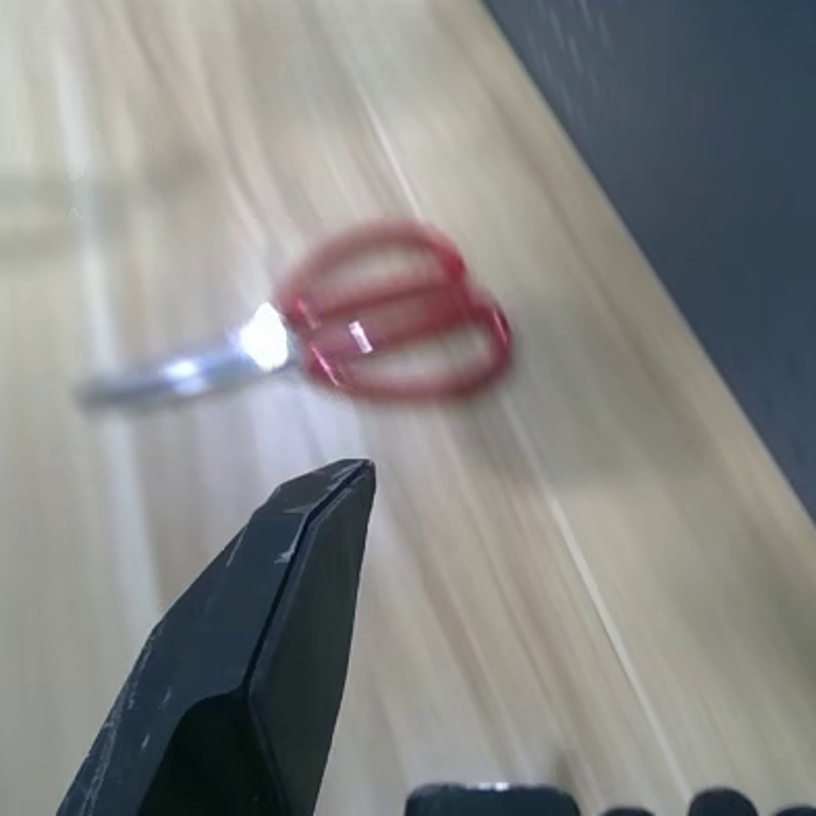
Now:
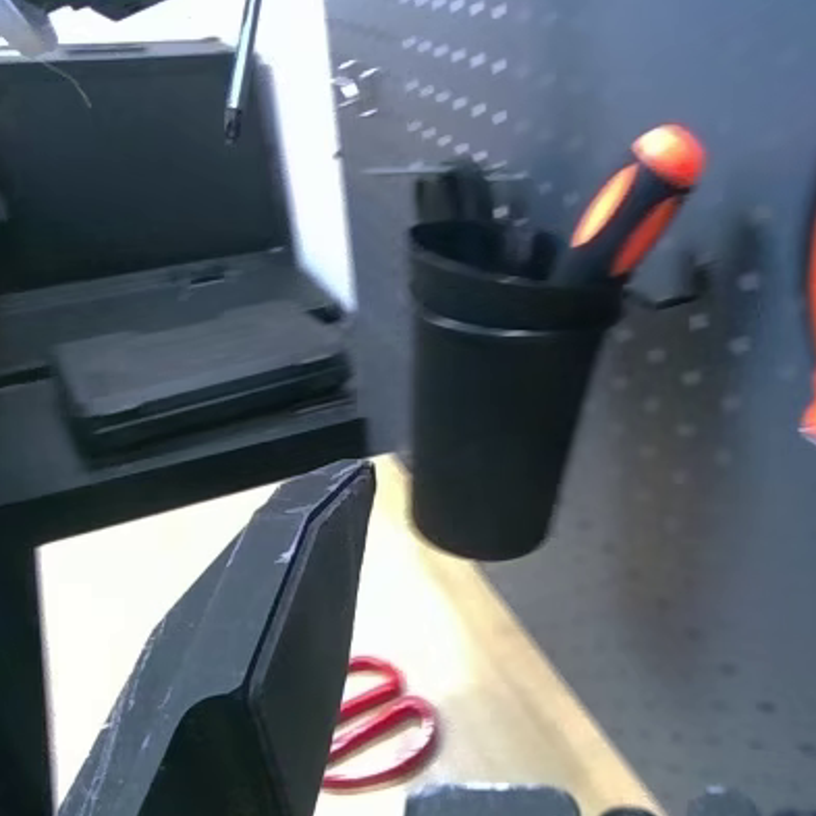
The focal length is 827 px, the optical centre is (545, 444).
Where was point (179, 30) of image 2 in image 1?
out of view
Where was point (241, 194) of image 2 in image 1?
out of view
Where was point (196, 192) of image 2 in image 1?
out of view
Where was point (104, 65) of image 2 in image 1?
out of view
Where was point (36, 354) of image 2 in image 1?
out of view
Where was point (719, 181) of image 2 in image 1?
out of view
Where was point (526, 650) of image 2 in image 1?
[633, 261]
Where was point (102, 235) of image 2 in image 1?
out of view
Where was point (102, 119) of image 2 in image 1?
out of view
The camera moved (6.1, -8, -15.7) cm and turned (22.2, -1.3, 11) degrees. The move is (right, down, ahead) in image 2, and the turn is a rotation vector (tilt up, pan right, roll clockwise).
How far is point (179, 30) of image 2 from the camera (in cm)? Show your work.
Same point in image 1: out of view, so can't triangulate
Depth by eye: about 155.9 cm
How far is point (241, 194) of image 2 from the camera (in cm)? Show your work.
Same point in image 1: out of view, so can't triangulate
Depth by eye: about 160.8 cm
